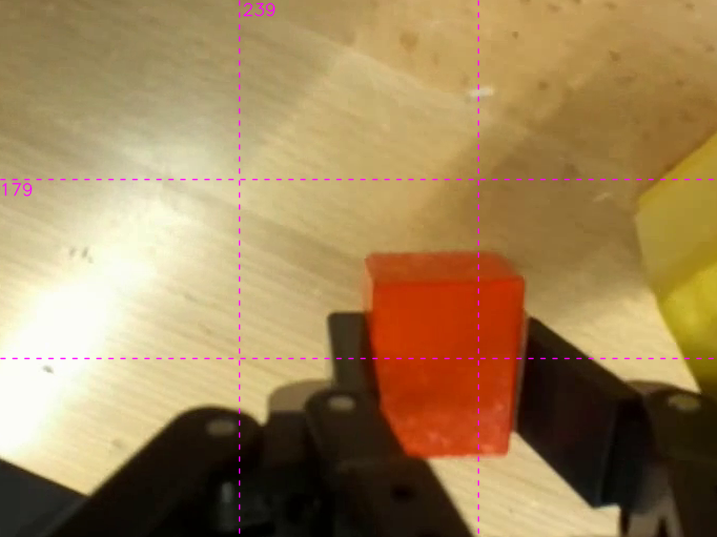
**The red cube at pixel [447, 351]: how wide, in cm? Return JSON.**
{"result_cm": 3}

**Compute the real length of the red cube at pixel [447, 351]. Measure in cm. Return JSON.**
{"result_cm": 4}

